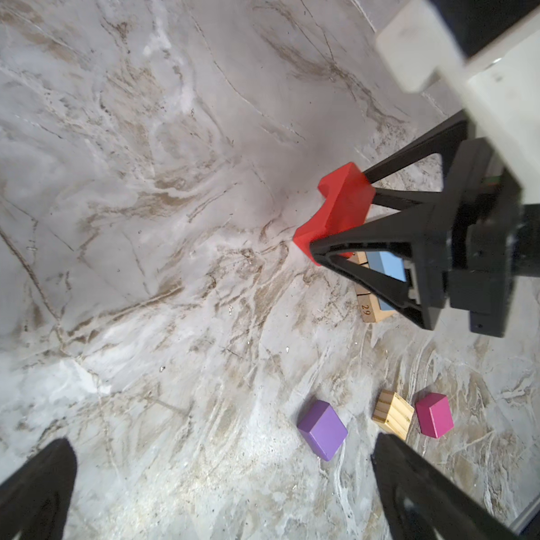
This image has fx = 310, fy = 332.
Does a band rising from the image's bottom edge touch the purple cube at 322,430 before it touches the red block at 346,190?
yes

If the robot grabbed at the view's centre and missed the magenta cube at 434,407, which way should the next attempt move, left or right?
right

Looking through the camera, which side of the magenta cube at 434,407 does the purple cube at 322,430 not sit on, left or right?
right

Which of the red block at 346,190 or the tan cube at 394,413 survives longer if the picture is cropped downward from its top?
the tan cube

